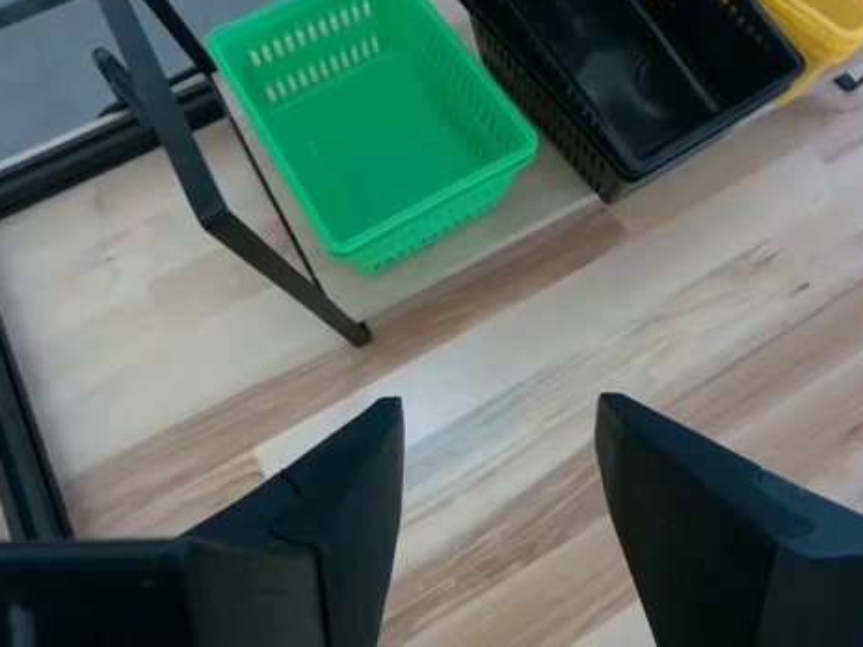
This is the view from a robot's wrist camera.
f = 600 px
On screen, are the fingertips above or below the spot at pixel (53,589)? above
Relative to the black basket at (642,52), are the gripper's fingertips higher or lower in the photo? lower
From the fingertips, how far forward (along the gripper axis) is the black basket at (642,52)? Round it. 31 centimeters
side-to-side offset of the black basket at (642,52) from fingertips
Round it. right by 11 centimeters
